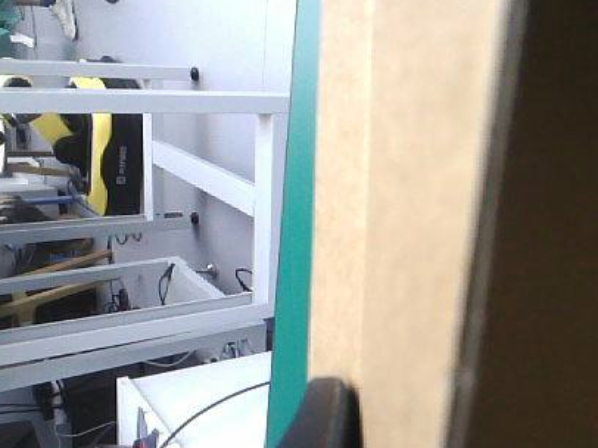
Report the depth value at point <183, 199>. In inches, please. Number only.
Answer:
137.8
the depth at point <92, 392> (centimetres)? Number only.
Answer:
249.2
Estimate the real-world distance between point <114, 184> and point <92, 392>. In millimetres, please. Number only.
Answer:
1745
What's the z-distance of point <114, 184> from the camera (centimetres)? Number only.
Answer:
402.7
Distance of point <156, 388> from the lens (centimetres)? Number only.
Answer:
193.4
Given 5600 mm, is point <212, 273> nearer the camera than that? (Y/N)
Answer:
Y.
